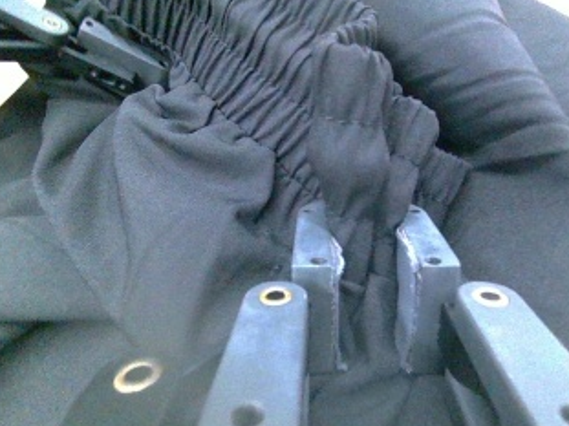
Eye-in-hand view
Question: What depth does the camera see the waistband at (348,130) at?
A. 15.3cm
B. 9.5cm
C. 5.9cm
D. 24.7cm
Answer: B.

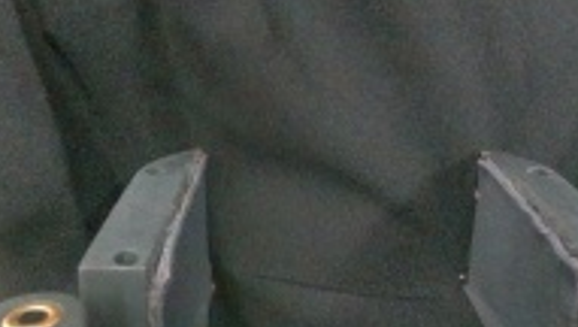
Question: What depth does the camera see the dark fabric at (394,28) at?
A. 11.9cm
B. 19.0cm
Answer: A.

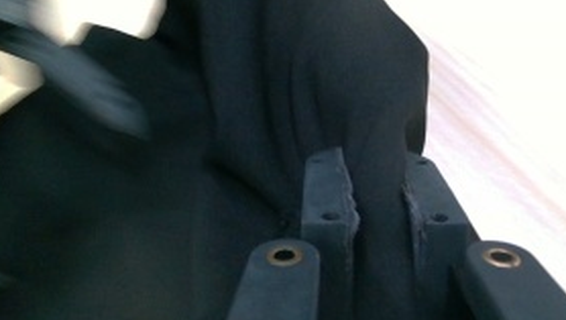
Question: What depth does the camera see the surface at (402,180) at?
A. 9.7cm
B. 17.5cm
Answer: A.

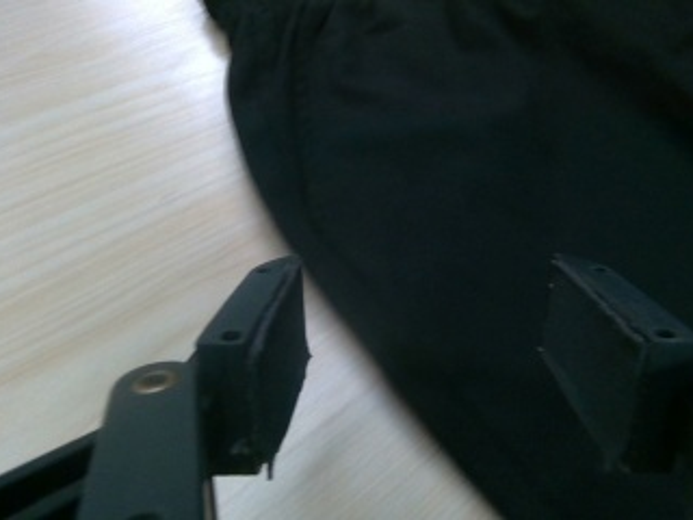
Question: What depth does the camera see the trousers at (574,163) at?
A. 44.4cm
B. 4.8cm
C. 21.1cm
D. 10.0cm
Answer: C.

